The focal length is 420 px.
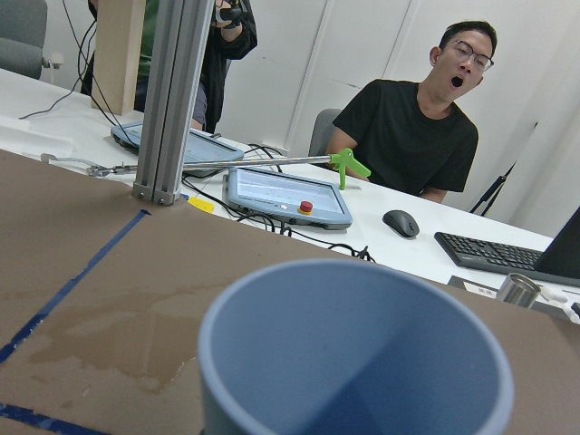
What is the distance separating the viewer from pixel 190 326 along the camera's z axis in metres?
0.454

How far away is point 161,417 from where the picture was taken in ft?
1.161

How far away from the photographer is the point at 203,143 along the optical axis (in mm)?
1150

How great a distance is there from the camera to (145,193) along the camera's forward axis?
25.43 inches

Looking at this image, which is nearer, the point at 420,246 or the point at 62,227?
the point at 62,227

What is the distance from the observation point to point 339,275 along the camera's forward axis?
17.2cm

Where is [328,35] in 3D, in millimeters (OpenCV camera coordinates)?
(206, -995, 2311)

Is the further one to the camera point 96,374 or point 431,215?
point 431,215

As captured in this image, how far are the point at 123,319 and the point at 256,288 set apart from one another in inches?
13.10

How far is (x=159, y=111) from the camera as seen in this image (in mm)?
590

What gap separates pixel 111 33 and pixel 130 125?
26.8 cm

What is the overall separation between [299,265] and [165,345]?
1.010ft

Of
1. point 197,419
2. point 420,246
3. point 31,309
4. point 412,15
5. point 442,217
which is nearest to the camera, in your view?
point 197,419

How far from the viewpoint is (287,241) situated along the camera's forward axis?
0.670m

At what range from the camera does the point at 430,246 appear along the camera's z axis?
1.053 metres

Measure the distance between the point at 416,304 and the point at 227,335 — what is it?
7.5cm

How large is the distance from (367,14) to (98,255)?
2.168m

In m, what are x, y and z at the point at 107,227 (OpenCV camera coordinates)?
(-0.249, 0.016, 0.569)

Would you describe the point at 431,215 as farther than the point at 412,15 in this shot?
No

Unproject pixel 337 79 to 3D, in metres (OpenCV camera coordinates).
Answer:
(0.266, -0.784, 2.401)

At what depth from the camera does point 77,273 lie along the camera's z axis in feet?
1.570

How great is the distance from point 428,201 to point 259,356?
1.270 metres

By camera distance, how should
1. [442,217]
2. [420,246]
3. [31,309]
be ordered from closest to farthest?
1. [31,309]
2. [420,246]
3. [442,217]
